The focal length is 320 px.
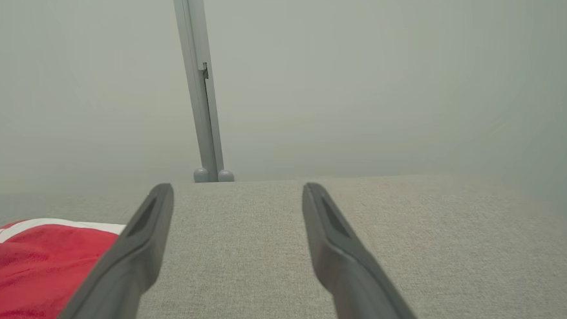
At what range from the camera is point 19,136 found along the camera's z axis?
2.451 ft

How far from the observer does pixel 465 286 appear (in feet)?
0.995

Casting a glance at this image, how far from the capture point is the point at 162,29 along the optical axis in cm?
65.6

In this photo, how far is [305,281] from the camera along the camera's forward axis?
0.979 ft

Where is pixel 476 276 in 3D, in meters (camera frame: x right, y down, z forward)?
(0.174, 0.107, 0.316)

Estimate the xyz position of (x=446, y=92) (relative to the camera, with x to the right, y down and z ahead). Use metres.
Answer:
(0.332, -0.139, 0.719)

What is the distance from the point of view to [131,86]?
705 mm

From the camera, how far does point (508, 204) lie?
0.435m

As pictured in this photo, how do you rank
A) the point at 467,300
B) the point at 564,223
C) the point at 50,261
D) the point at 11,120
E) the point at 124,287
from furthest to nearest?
1. the point at 11,120
2. the point at 564,223
3. the point at 467,300
4. the point at 50,261
5. the point at 124,287

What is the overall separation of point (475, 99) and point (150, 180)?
2.547ft

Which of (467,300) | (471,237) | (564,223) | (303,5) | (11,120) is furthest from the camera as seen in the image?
(11,120)

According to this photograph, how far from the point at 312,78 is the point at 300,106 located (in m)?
0.065

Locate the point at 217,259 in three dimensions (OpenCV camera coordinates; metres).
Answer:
(-0.068, 0.102, 0.319)

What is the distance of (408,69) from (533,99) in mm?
267

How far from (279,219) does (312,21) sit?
438 millimetres

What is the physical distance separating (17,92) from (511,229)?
0.989 m

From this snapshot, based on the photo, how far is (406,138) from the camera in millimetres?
764

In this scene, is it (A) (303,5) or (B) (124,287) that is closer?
(B) (124,287)

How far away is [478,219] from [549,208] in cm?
10.3

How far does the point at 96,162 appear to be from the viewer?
788 mm

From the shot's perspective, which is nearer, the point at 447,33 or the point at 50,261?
the point at 50,261

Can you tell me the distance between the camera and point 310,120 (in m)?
0.743

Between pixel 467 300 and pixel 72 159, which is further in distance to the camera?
pixel 72 159
